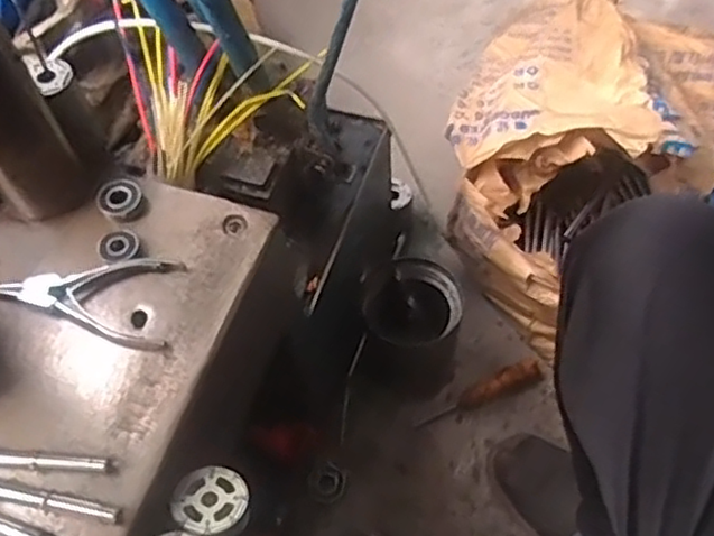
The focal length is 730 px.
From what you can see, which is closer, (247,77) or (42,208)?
(42,208)

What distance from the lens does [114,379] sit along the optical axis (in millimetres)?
512

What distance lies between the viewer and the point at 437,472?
2.938 ft

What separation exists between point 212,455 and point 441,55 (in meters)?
0.854

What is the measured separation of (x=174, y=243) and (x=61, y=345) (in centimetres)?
11.2

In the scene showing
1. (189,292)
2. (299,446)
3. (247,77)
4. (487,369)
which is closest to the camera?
(189,292)

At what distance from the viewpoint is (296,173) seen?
74.1 cm

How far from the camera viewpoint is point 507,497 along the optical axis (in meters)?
0.862

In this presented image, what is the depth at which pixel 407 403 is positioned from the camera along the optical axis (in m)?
0.943

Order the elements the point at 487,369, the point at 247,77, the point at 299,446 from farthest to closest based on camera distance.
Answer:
1. the point at 487,369
2. the point at 299,446
3. the point at 247,77

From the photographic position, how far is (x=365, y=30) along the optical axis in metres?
1.385

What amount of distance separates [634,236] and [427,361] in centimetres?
53.2

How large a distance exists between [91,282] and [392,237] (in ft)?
1.866

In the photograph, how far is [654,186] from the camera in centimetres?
96.2

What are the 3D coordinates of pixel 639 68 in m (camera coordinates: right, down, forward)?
(0.366, -0.255, 0.957)

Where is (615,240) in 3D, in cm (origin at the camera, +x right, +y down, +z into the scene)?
(17.1, -1.7, 48.0)

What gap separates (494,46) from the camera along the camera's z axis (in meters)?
1.108

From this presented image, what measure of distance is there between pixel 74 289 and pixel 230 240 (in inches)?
4.66

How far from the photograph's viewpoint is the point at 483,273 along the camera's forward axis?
95.7 cm

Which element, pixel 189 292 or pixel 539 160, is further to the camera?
pixel 539 160

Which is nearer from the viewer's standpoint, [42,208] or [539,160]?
[42,208]

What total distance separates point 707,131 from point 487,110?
0.927 ft

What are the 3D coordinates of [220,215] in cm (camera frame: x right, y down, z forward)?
(-10.6, -3.9, 58.3)
